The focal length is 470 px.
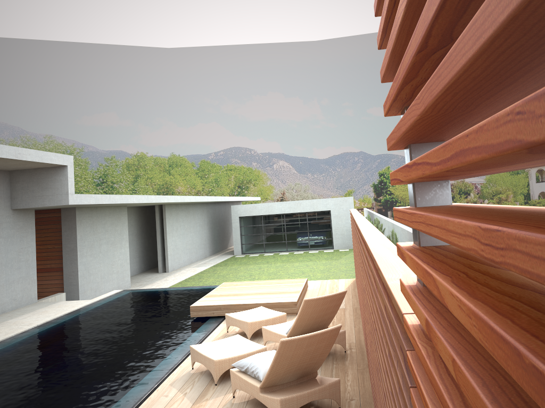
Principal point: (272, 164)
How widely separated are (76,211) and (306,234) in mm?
14428

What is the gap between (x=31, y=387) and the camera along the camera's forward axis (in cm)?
581

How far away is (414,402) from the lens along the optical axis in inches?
41.4

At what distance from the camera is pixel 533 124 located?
0.28 m

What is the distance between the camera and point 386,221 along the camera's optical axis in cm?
1785

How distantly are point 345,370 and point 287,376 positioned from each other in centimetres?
130

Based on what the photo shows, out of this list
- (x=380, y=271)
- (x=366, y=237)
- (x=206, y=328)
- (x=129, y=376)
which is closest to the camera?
(x=380, y=271)

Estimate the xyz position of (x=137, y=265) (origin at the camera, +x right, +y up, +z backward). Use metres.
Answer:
(-5.99, -4.48, -20.87)

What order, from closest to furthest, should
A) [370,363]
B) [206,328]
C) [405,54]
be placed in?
[405,54]
[370,363]
[206,328]

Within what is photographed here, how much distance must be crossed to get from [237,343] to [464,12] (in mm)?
6067

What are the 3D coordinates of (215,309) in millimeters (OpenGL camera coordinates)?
(-1054, -2684, -8666)

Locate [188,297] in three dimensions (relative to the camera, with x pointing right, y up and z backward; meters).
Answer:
(-1.96, -3.10, -10.94)

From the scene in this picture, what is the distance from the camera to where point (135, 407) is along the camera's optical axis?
4.97m

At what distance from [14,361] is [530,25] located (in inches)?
326

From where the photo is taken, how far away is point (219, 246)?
28832 mm

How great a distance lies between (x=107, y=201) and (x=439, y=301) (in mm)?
12781

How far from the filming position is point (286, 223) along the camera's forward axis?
26.0 m

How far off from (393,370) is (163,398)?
420 centimetres

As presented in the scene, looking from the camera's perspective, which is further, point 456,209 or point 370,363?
point 370,363

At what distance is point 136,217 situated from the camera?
2118 cm

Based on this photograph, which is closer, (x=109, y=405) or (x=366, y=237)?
(x=366, y=237)

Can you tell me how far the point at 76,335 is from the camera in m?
8.18

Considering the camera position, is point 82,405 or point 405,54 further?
point 82,405
